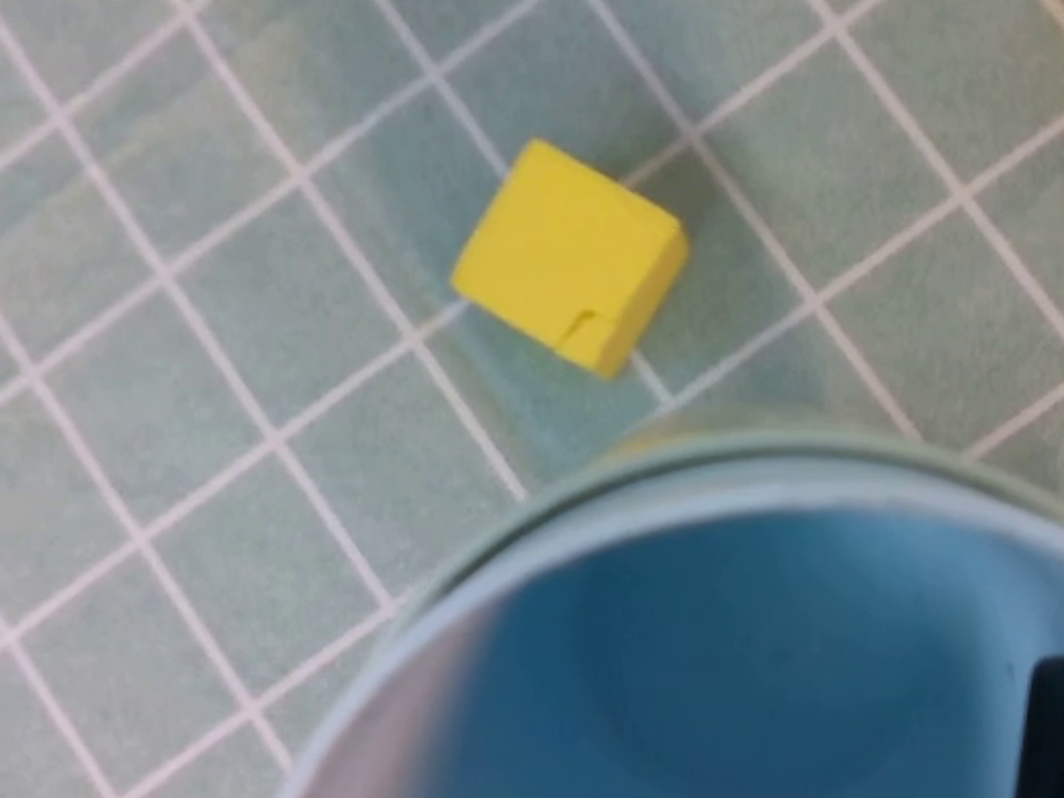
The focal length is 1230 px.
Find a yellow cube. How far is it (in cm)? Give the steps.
Pixel: (569, 258)
Endpoints: (489, 210), (655, 308)
Size in pixels = √((655 − 489)² + (308 − 210)²) = 193 px
Actual size ≈ 4.1 cm
Depth = focal length × actual size / size in pixels = 1230 × 4.1 / 193 = 26.1 cm
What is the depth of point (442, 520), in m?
0.281
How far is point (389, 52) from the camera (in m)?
0.287
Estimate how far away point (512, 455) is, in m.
0.280
